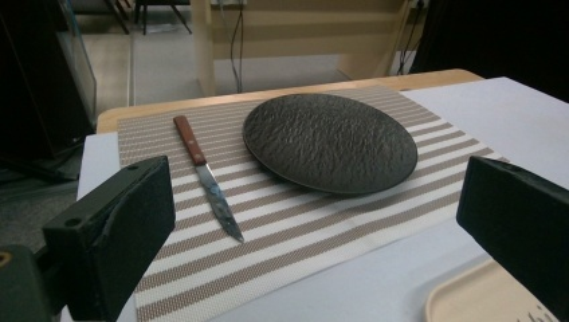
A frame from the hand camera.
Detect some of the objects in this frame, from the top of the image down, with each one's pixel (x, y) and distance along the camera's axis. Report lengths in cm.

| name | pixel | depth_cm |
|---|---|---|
| black round plate | [326, 142] | 36.3 |
| knife with wooden handle | [215, 196] | 28.1 |
| striped woven placemat | [293, 232] | 26.1 |
| beige tray | [486, 291] | 22.8 |

